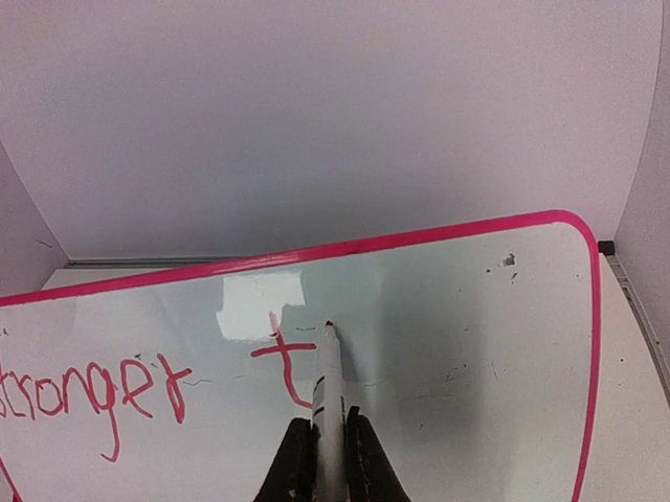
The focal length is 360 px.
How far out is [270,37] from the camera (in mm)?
372

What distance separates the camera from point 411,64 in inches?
14.54

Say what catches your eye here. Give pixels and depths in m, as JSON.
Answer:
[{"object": "marker", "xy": [330, 366], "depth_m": 0.119}]

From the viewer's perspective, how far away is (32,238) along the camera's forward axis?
0.654 metres

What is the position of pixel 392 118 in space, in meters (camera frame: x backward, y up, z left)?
(-0.422, 0.165, -0.080)

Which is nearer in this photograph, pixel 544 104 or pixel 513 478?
pixel 513 478

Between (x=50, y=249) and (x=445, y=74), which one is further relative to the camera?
(x=50, y=249)

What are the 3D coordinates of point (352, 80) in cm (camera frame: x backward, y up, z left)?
(-39.6, 20.5, -2.9)

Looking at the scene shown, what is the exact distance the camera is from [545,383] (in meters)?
0.149

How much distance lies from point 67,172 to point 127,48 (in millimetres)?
317

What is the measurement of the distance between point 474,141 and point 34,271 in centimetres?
92.9

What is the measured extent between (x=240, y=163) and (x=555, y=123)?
1.435 ft

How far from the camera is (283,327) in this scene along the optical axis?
0.154 m

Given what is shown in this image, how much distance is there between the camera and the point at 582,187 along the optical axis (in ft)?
1.383

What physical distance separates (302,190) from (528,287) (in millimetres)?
408

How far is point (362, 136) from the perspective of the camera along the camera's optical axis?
17.53 inches

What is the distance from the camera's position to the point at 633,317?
35.0 centimetres

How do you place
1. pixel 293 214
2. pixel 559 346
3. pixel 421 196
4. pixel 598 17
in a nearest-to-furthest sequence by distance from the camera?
pixel 559 346 → pixel 598 17 → pixel 421 196 → pixel 293 214
